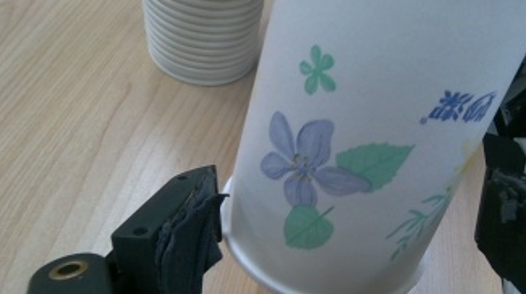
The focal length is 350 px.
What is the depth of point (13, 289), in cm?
15.1
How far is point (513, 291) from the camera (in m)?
0.218
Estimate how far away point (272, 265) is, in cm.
11.2
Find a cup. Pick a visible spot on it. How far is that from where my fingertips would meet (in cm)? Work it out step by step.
Where the fingertips would meet: at (345, 188), depth ≈ 11.2 cm
Cup: at (201, 20), depth ≈ 19.7 cm
Ahead = object depth − fingertip depth = 19.7 − 11.2 = 8.5 cm
Right of the fingertips ≈ -7.3 cm
Down from the fingertips ≈ -9.4 cm
Total distance = √(ahead² + right² + down²) = √(8.5² + (-7.3)² + (-9.4)²) = 14.6 cm
